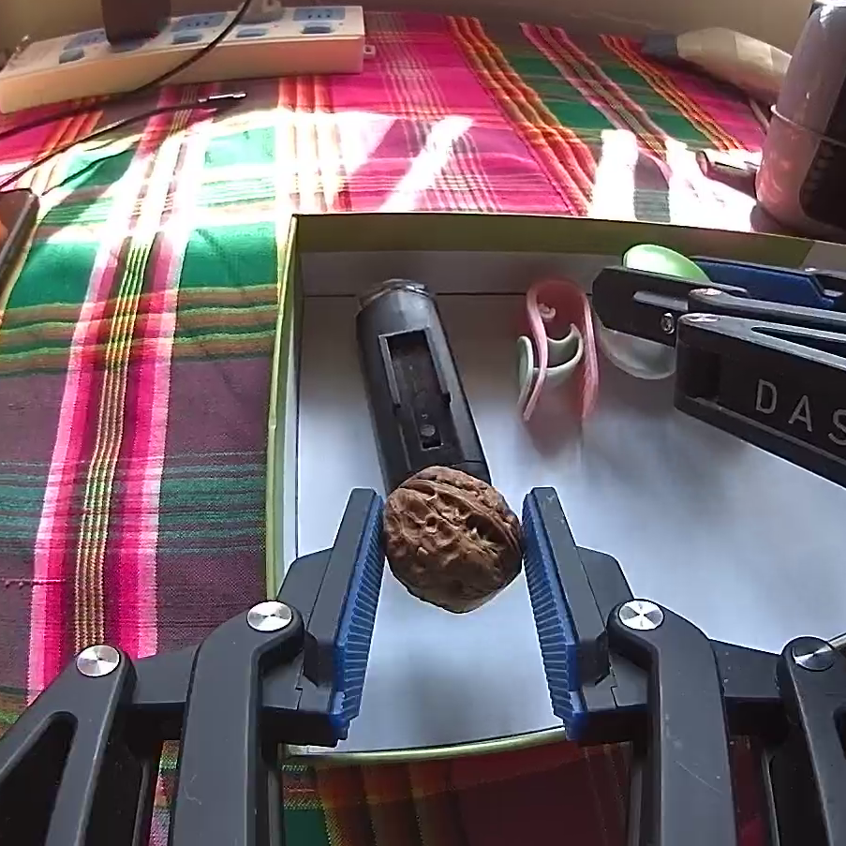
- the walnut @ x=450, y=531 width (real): 3 cm
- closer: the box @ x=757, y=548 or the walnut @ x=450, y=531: the walnut
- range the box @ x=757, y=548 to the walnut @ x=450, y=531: 11 cm
